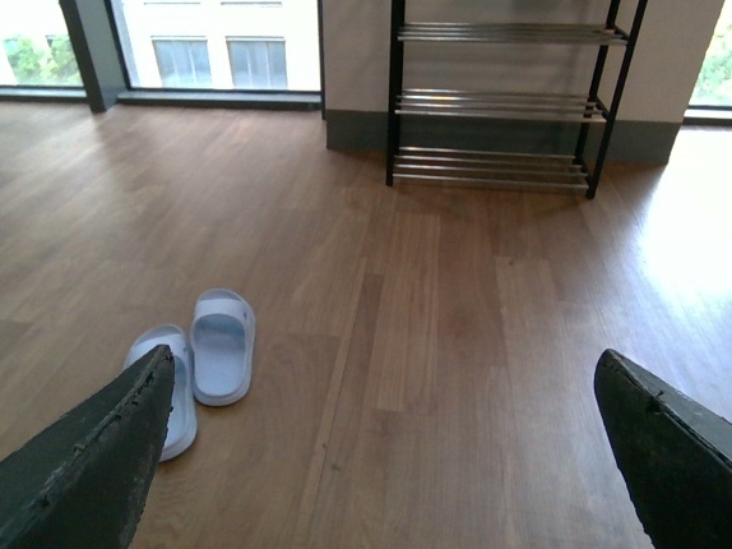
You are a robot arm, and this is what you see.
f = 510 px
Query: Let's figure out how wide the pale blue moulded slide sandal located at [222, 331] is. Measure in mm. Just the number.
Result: 93
